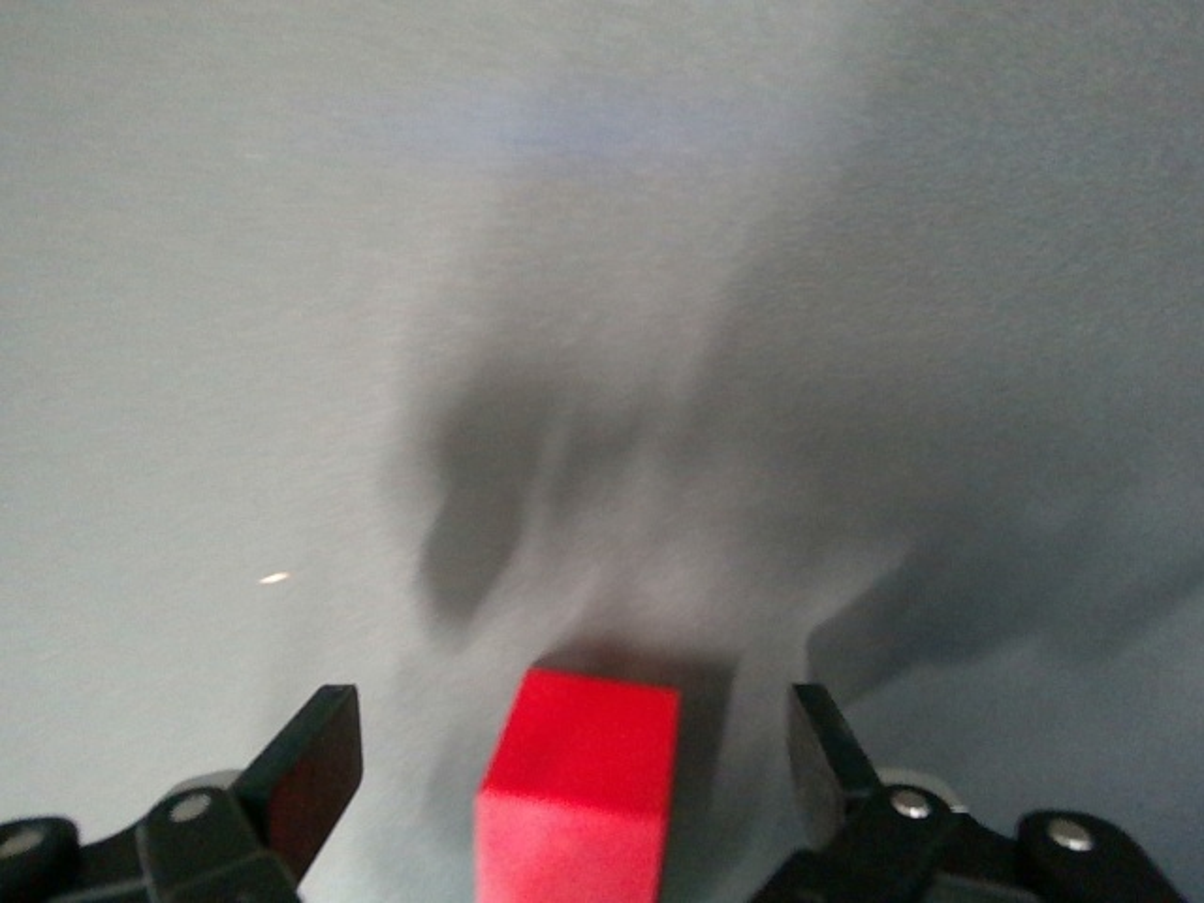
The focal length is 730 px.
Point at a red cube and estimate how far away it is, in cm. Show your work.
Location: (574, 791)
Edges: (482, 782), (669, 800)
Span in the image = √((669 - 482)² + (800 - 782)²) = 188 px
Physical span ≈ 3.5 cm
Distance from the camera = focal length · physical span / span in the image = 730 · 3.5 / 188 = 13.6 cm
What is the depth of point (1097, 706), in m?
0.146
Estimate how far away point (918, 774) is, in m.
0.155
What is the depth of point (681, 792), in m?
0.174
